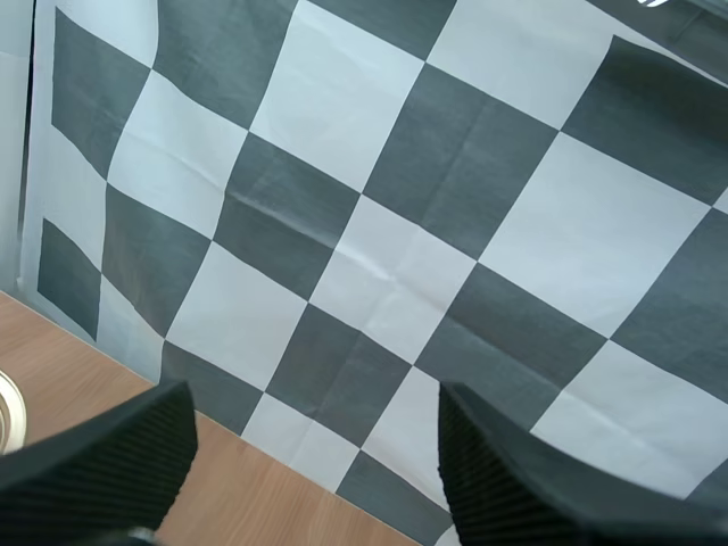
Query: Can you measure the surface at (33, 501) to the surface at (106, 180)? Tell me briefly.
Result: Around 638 mm, point to point.
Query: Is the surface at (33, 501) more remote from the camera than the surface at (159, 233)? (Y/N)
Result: N.
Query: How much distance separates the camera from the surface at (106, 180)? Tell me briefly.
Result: Somewhere near 599 mm.
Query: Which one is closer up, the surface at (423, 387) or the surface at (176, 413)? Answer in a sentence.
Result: The surface at (176, 413) is nearer the lens.
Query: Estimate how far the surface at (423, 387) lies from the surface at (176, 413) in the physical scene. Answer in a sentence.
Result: I'd say 471 mm.
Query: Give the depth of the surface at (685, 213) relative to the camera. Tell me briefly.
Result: 409 mm.
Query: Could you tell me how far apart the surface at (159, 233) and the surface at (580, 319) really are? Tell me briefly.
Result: About 531 mm apart.
